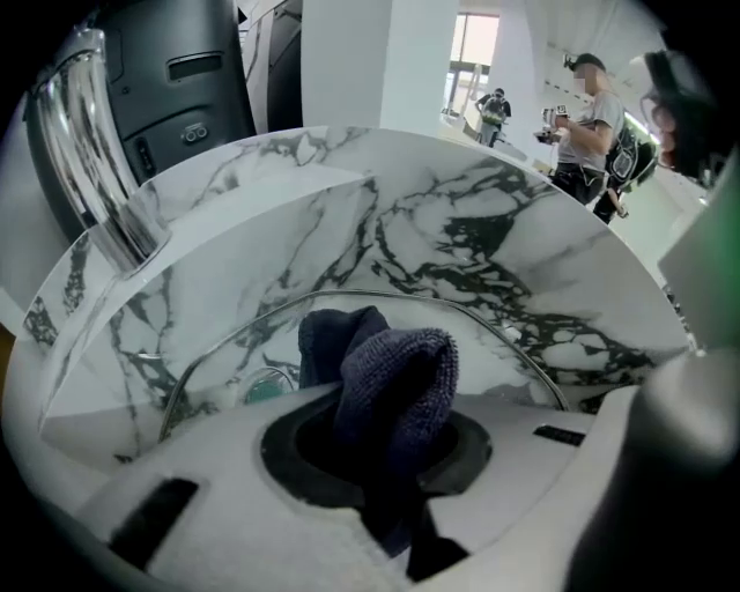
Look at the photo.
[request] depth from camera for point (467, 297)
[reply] 15.8 cm
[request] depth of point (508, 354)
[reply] 15.4 cm
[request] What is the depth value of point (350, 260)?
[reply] 19.5 cm
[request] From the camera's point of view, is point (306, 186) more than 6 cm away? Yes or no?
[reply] Yes
